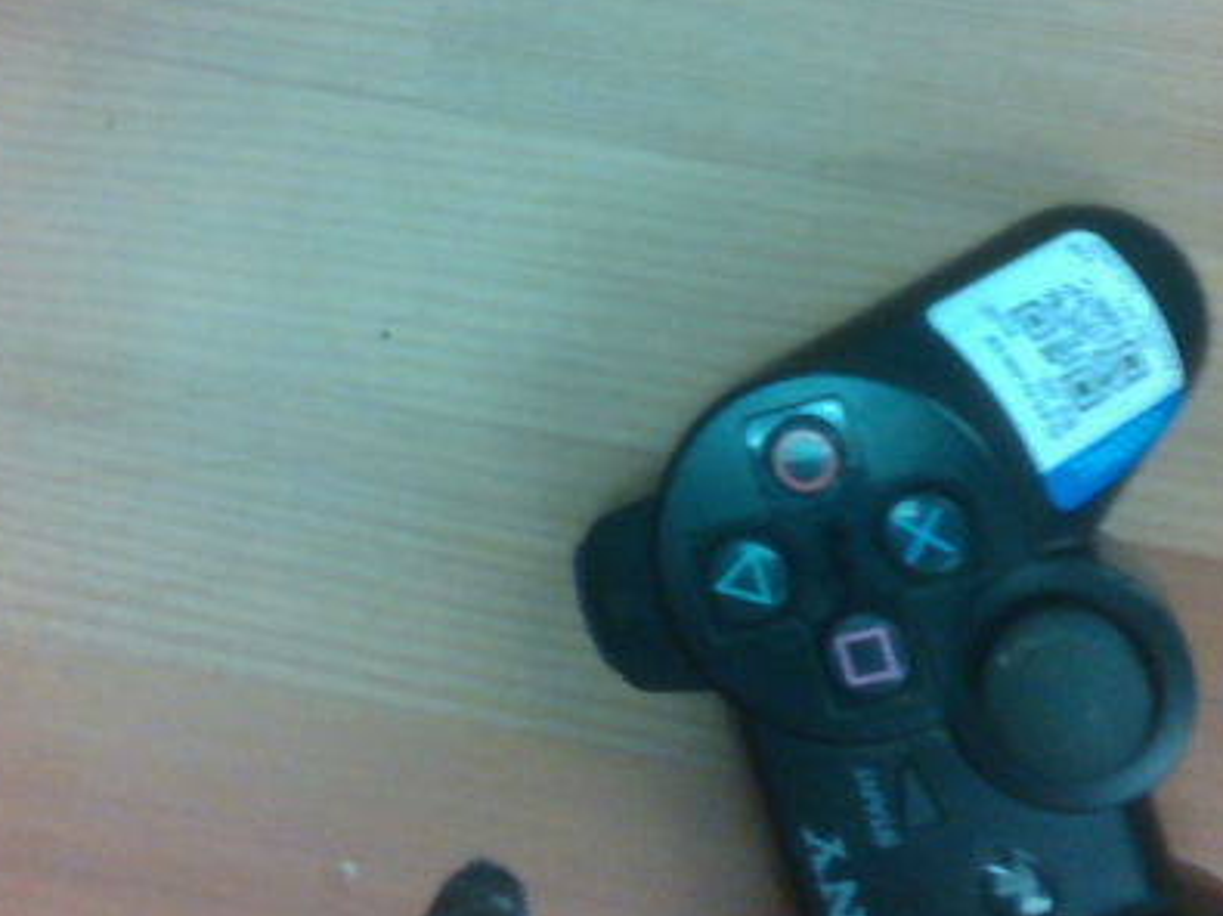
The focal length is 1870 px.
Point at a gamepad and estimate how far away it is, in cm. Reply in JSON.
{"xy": [868, 555], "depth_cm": 25.0}
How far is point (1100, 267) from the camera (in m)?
0.268
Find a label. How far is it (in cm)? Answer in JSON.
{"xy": [1063, 329], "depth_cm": 26.2}
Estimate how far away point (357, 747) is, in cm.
28.6
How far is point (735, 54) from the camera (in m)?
0.294
